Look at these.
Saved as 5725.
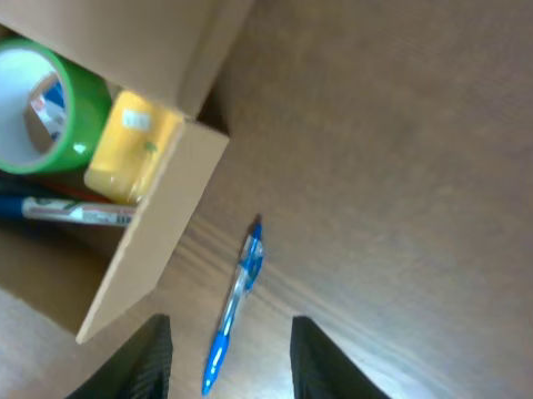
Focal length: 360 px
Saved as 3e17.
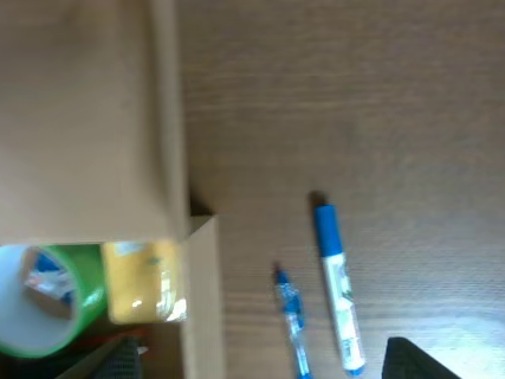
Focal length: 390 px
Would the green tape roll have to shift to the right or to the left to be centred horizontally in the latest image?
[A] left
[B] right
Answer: [B] right
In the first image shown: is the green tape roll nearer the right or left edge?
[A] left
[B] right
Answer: [A] left
